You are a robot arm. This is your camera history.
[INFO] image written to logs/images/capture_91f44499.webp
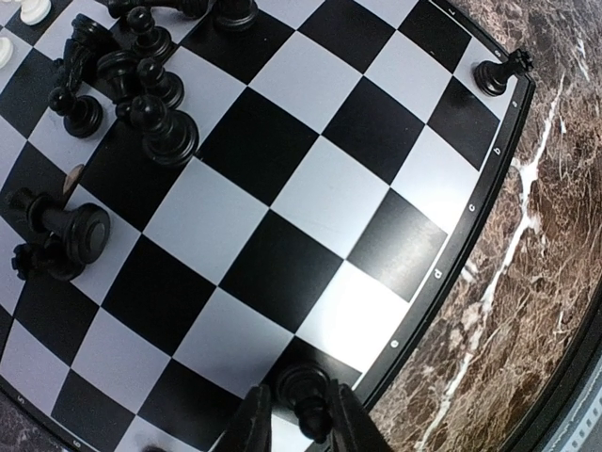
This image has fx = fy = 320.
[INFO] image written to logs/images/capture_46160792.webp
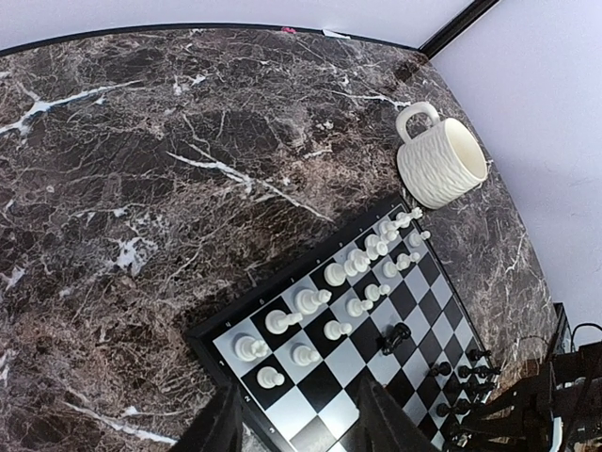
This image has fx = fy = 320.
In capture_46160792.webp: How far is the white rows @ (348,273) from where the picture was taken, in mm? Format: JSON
{"estimate_mm": 283}

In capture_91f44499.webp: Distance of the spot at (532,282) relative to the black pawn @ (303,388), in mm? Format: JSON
{"estimate_mm": 141}

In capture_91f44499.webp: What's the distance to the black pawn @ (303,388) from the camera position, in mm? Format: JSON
{"estimate_mm": 98}

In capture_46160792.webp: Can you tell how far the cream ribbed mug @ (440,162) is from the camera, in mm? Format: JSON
{"estimate_mm": 348}

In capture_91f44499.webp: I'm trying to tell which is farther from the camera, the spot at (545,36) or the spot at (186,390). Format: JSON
{"estimate": "spot at (545,36)"}

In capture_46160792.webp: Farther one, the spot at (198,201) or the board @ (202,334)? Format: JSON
{"estimate": "spot at (198,201)"}

